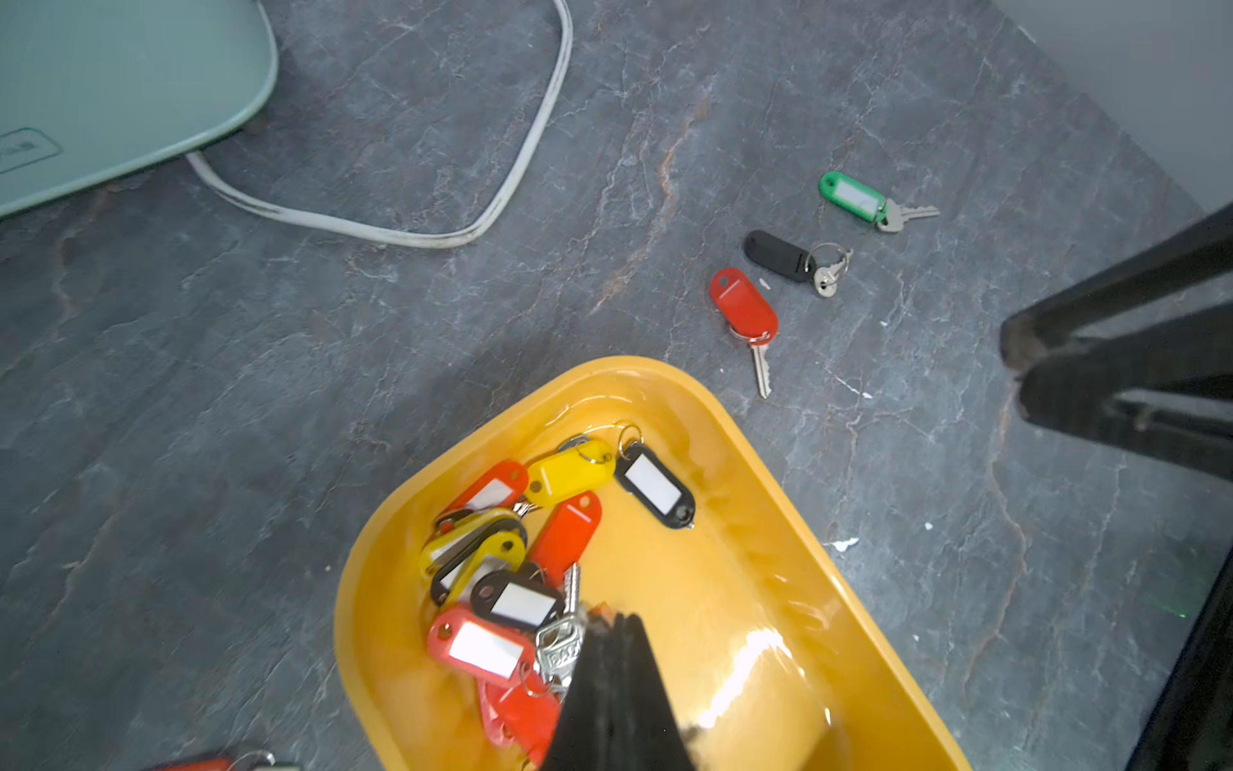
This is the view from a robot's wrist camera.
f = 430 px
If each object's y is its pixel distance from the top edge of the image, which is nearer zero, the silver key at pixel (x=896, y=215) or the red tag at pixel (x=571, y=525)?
the silver key

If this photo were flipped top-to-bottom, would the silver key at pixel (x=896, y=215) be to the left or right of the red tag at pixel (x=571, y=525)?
right

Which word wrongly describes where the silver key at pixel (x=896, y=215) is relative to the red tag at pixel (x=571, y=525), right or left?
left

